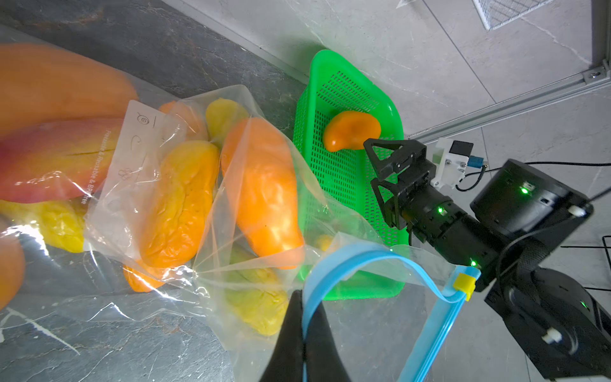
Q1. Please compare pixel (x=431, y=16) and the wrinkly yellow-orange mango at (x=179, y=201) and say which is nearer to the camera.
A1. The wrinkly yellow-orange mango at (x=179, y=201)

Q2. How far away does pixel (x=242, y=67) sit from the point where this was shot?
A2. 37.0 cm

Q3. If I drew a straight line from pixel (x=311, y=117) to pixel (x=431, y=16), how long would it be?
A3. 26.4 cm

Q4. In this photo, does pixel (x=156, y=135) lie less than 40 cm from the point the shot was taken from?
A4. Yes

Q5. Say the depth of pixel (x=311, y=117).
A5. 33.8 cm

